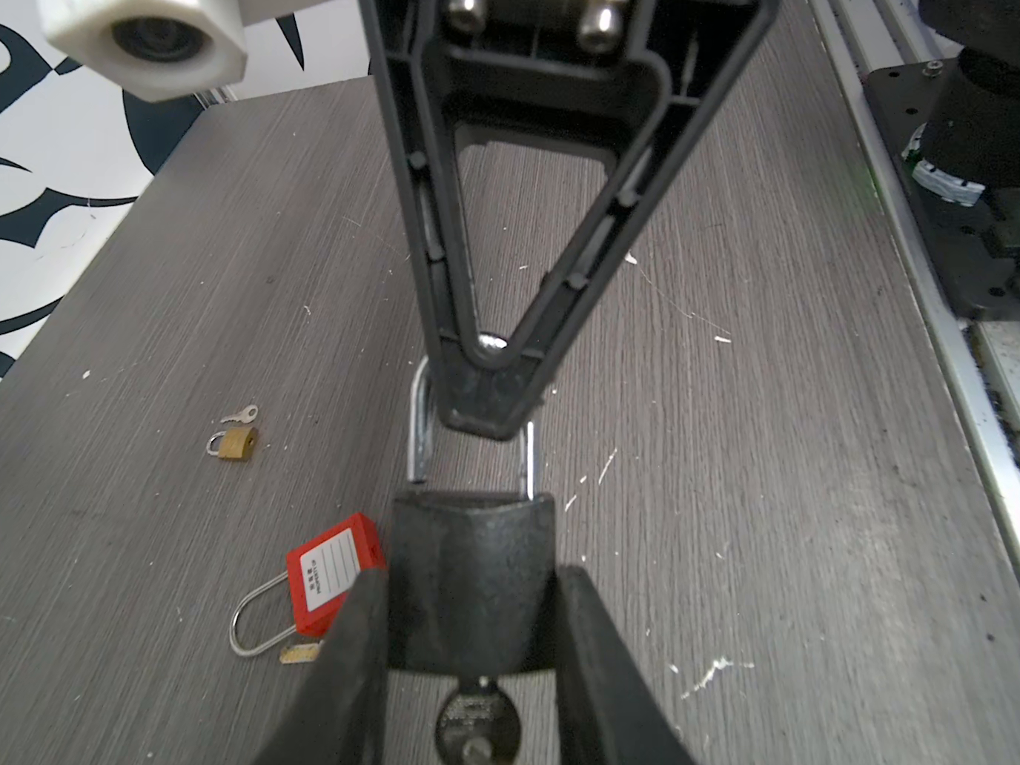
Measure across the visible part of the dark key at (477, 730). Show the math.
Physical size ≈ 1.6 cm
Edges: (434, 730), (521, 730)
Apparent size = 521 - 434 = 87 px
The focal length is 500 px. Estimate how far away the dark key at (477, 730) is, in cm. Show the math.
Distance = focal length · physical size / apparent size = 500 · 1.6 / 87 = 9.2 cm
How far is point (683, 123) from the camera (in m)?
0.084
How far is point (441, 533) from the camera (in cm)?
9.1
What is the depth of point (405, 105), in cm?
8.8
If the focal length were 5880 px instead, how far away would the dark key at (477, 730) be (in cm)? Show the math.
Distance = focal length · physical size / apparent size = 5880 · 1.6 / 87 = 108.1 cm
